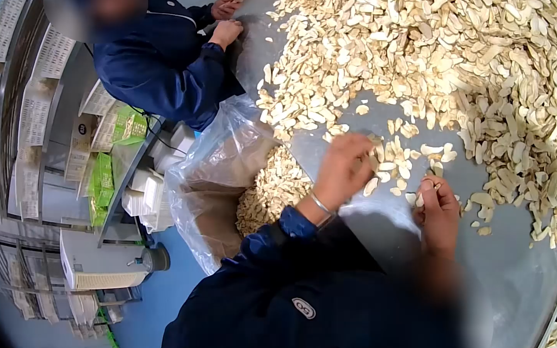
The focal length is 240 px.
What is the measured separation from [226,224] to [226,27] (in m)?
0.736

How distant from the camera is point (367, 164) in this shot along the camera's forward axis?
37.1 cm

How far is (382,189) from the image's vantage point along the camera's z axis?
1.315 feet

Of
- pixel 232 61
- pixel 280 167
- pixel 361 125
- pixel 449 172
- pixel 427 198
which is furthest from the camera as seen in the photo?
pixel 280 167

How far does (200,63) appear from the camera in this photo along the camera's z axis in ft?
1.831

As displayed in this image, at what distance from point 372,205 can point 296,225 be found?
15.0 cm

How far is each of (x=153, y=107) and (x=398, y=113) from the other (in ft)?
1.921

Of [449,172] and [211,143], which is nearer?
[449,172]

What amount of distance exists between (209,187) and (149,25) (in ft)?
2.051

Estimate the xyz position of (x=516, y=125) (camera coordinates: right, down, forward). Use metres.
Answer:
(0.379, -0.070, 0.226)

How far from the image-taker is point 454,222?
269 mm

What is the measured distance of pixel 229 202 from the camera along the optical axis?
3.368 feet

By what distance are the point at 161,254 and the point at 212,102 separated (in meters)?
2.006

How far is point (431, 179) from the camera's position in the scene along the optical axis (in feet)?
1.001

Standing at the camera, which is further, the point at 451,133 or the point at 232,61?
the point at 232,61

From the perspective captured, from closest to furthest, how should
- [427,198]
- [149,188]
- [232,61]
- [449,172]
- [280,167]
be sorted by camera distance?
[427,198]
[449,172]
[232,61]
[280,167]
[149,188]

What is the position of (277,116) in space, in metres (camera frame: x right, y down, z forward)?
(-0.005, -0.132, 0.539)

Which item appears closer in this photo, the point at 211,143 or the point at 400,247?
the point at 400,247

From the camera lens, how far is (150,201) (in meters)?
1.532

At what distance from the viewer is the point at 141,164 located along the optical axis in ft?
5.918

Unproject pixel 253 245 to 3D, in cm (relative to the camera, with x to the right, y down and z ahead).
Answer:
(-4.6, 12.3, 39.2)

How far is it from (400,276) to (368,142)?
0.834 feet

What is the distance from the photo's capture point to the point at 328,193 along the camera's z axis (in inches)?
14.25
